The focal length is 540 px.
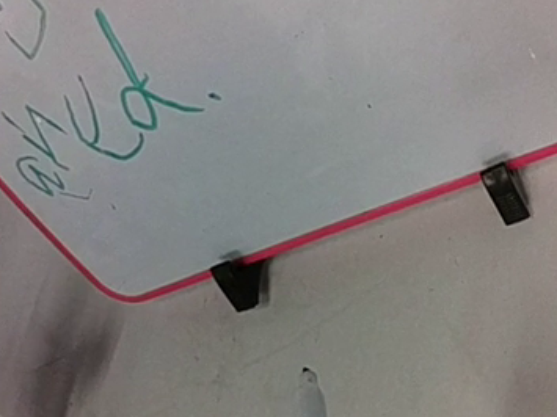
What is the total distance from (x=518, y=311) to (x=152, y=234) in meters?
0.20

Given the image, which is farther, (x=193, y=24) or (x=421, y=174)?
(x=421, y=174)

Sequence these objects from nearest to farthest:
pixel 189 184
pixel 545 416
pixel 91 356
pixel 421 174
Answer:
pixel 545 416
pixel 421 174
pixel 189 184
pixel 91 356

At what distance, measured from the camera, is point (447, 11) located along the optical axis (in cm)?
19.8

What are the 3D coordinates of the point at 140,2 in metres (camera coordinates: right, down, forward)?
(-0.060, -0.089, 0.216)

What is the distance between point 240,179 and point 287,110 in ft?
0.16

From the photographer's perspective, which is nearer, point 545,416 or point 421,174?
point 545,416

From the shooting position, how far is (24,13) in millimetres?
225

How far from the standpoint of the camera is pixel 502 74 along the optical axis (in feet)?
0.69

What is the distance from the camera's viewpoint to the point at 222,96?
242 millimetres

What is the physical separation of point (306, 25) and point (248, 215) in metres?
0.11

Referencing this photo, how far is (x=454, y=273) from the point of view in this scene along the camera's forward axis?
25.8 cm

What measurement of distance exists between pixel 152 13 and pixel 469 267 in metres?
0.19

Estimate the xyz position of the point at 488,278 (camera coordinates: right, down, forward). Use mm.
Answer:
(101, 33, 246)

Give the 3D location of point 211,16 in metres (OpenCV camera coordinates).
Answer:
(-0.029, -0.081, 0.217)

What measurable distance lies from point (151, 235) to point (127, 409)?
0.424ft

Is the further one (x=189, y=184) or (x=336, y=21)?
(x=189, y=184)

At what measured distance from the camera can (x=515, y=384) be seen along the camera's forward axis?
216 millimetres

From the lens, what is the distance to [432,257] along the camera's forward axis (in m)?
0.27

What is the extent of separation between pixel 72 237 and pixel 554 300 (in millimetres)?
272

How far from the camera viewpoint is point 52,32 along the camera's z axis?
0.23m

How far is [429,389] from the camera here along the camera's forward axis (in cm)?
23.8

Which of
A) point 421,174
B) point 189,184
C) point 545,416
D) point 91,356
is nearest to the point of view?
point 545,416
